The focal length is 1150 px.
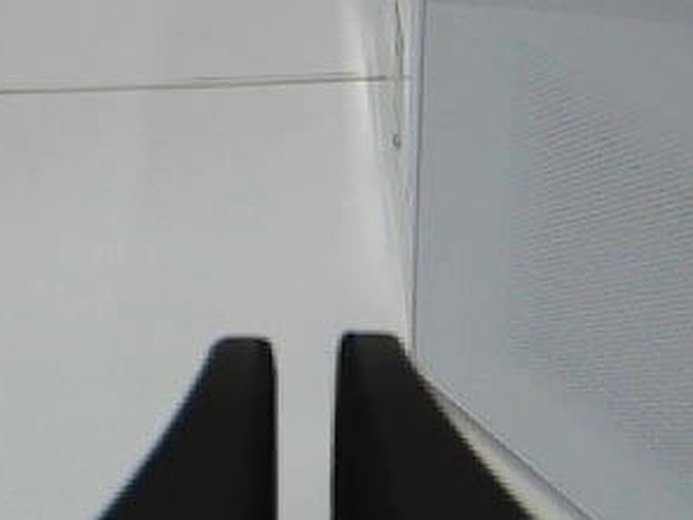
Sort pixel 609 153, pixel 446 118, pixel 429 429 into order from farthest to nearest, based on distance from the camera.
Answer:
pixel 446 118, pixel 609 153, pixel 429 429

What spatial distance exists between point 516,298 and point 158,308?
20.2 centimetres

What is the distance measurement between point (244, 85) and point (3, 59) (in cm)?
16.0

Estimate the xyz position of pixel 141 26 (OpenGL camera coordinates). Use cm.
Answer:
(-13.3, 15.1, -73.6)

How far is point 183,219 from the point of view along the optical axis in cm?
60.4

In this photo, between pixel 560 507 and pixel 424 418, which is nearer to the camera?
pixel 424 418

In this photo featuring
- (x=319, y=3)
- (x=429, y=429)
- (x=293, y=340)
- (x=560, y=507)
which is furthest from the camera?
(x=319, y=3)

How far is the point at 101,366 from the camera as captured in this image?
1.762 ft

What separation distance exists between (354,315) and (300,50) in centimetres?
22.3

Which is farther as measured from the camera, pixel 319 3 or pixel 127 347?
pixel 319 3

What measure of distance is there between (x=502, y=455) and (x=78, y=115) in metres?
0.33

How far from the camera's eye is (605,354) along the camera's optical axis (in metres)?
0.41

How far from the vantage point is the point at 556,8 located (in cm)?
33.6

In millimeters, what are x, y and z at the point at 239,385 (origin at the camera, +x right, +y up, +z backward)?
(-10, -11, -107)

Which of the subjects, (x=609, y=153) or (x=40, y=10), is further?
(x=40, y=10)

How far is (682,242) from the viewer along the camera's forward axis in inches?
13.78

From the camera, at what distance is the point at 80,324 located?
21.89 inches

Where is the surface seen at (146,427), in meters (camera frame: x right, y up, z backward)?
(-0.087, -0.072, -0.512)

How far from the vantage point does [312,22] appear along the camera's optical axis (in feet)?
2.40

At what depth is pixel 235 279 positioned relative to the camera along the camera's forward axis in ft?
1.88

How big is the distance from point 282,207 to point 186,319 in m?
0.09

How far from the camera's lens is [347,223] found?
23.50 inches

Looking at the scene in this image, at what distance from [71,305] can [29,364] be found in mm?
38
